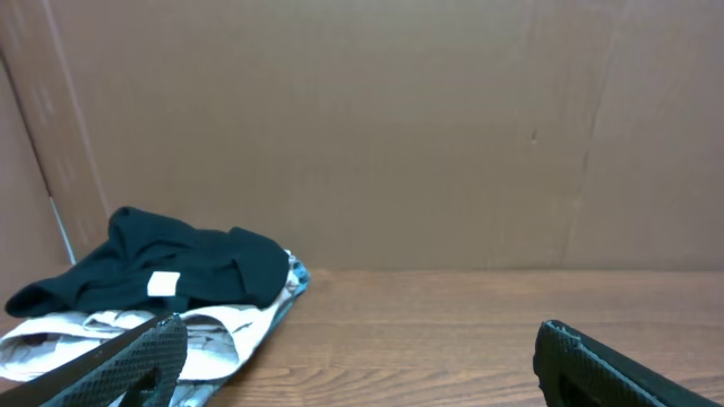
Give me the range from the camera to the surface at (184, 86). Answer in meters.
Approximately 0.550 m.
what's the real distance the surface at (385, 193) to the surface at (184, 86)
Answer in meters.
Around 0.352 m, point to point.
I want to know how far the surface at (175, 323) is from the camera. Answer in meters.
0.091 m or so.
Give the 3D distance separating the surface at (464, 287) and the surface at (639, 242). Answer in meters.
About 0.351 m apart.
Which of these is closer to the viewer: the surface at (359, 337) or the surface at (385, 193)?
The surface at (359, 337) is in front.
Estimate, in the real 3D scene, the distance from the surface at (175, 323) to the surface at (359, 337). Answer in meters.
I get 0.427 m.
Can you tell how far the surface at (639, 242) is from the camera (meters)?
Maybe 0.671 m.
